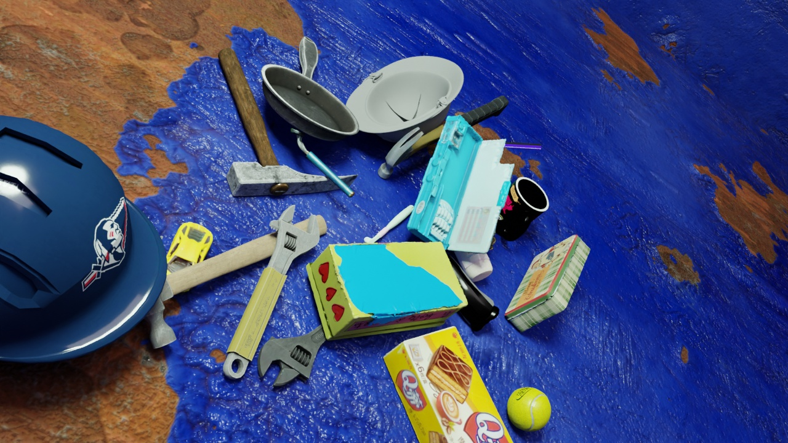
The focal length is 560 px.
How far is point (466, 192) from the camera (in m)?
0.926
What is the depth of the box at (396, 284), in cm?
83.8
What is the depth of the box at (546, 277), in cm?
103.7
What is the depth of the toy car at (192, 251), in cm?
73.3
